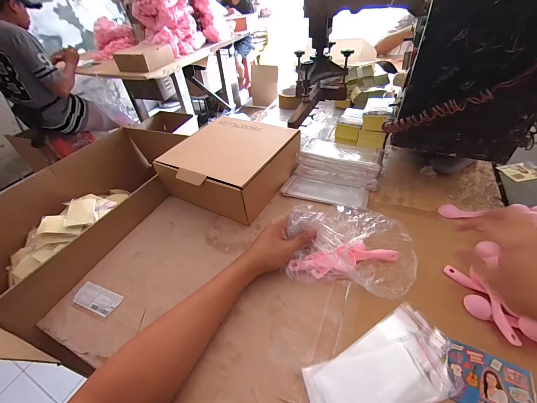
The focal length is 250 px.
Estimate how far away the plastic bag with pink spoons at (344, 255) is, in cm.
41.2
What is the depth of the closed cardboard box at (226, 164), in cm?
62.7
